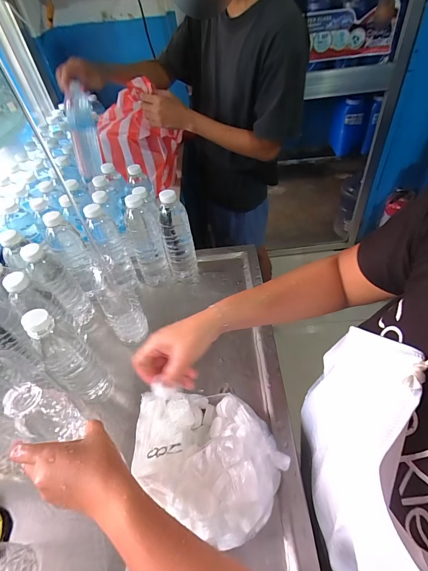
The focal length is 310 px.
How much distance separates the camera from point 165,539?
285 millimetres

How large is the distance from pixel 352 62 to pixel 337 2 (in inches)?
48.92

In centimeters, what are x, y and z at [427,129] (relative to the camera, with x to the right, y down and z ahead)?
(105.9, -77.6, 144.5)

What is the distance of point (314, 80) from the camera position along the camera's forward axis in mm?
1196

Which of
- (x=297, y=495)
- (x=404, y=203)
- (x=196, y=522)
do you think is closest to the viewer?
(x=196, y=522)

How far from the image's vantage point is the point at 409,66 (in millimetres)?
1202

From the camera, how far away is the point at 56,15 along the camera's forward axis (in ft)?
3.77

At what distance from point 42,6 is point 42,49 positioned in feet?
0.50

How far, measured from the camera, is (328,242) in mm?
1949

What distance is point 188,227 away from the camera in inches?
25.66

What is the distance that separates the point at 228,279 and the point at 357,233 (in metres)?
1.52

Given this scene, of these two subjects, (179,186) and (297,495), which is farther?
(179,186)

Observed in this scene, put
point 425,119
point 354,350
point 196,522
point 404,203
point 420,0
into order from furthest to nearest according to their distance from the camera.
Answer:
point 404,203
point 425,119
point 420,0
point 196,522
point 354,350

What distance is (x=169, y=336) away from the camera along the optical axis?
41.5 cm

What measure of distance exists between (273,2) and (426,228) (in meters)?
0.71

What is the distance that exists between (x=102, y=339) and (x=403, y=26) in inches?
59.85

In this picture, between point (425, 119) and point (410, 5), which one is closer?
point (410, 5)

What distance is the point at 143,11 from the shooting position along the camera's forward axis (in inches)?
44.02

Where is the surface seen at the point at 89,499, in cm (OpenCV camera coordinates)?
(-12.3, 21.3, 32.2)

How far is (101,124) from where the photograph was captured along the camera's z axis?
0.92 m

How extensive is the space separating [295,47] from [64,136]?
68.9 centimetres

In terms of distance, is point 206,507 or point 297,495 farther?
point 297,495

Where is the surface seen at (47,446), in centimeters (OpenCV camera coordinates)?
(-17.8, 17.3, 34.9)
